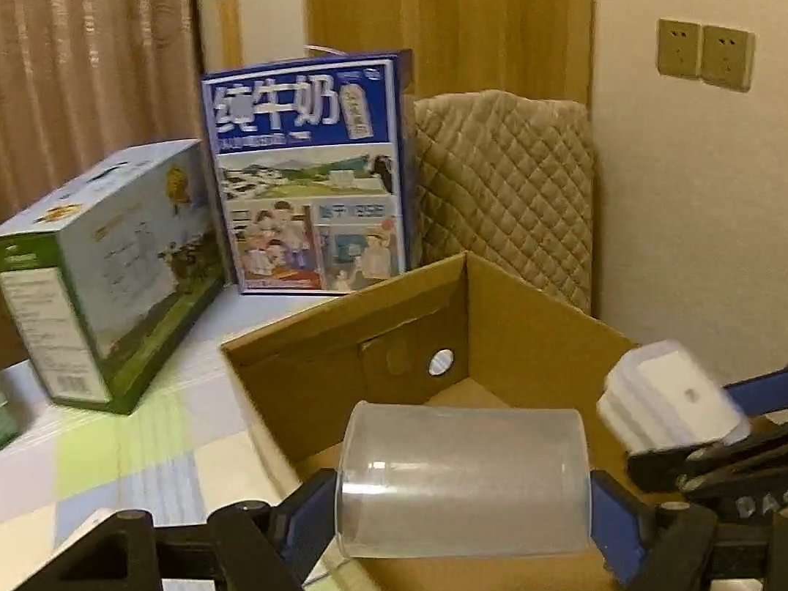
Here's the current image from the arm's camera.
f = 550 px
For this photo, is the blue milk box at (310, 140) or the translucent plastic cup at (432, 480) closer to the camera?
The translucent plastic cup.

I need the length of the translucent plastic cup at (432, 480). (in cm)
6.6 cm.

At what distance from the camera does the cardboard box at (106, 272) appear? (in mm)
426 mm.

